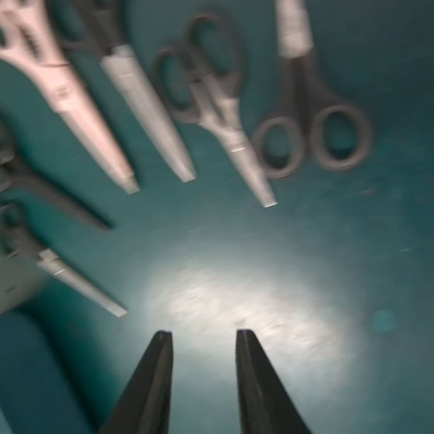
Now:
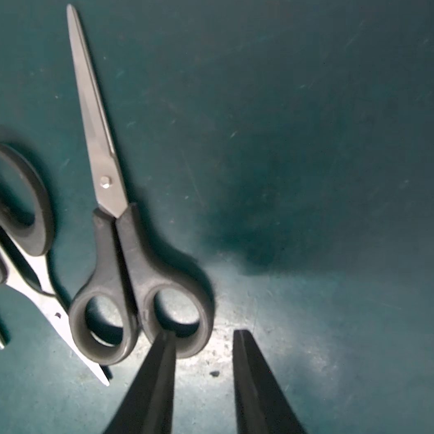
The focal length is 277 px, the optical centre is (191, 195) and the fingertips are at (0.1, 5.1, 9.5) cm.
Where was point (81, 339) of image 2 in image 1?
[258, 160]
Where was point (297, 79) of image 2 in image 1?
out of view
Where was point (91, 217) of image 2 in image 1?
[280, 59]
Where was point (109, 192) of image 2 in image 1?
[297, 36]
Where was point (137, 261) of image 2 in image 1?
[315, 88]
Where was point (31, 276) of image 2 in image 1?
[222, 116]
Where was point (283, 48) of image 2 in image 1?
out of view
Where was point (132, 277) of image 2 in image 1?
[308, 104]
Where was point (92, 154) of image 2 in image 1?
[284, 9]
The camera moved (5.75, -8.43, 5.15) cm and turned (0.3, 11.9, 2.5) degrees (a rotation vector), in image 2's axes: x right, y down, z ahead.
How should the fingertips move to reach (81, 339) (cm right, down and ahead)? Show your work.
Same point in image 1: (258, 160)
Lens distortion: small
Corrected for the turn = (258, 160) rotated by (-0.3, -11.9, -2.5) degrees = (198, 161)
Disparity in y = 161 − 339 = -178 px
Pixels from centre = 161 − 195 = -34 px
Depth = (focal length × move down − pixels from centre × move ahead) / disparity = (277 × (-8.43) − (-34) × 5.15) / (-178) = (-2335.11 − (-175.1)) / (-178) = -2160.01 / (-178) = 12.1 cm
Right of the camera ≈ -4.8 cm
Down from the camera ≈ 5.9 cm
From the fingertips = (right, down, depth) − fingertips = (-4.8, 5.9, 12.1) − (0.1, 5.1, 9.5) = (-4.9, 0.8, 2.6) cm
Between the fingers? no
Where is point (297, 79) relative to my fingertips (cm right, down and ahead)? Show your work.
Same point in image 1: out of view, so can't triangulate
Depth ≈ 10.4 cm
Right of the camera ≈ 4.0 cm
Down from the camera ≈ -4.1 cm
From the fingertips = (right, down, depth) − fingertips = (4.0, -4.1, 10.4) − (0.1, 5.1, 9.5) = (3.9, -9.2, 0.9) cm
Between the fingers? no
